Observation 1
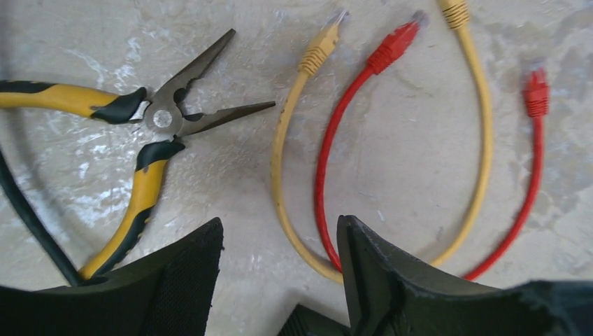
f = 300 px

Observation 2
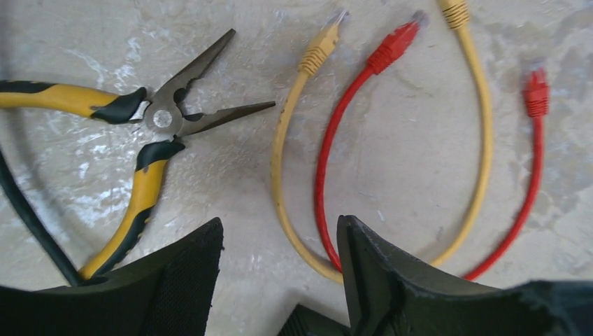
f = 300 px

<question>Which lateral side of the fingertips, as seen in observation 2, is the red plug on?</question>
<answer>right</answer>
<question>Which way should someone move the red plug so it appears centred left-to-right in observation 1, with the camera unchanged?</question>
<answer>left</answer>
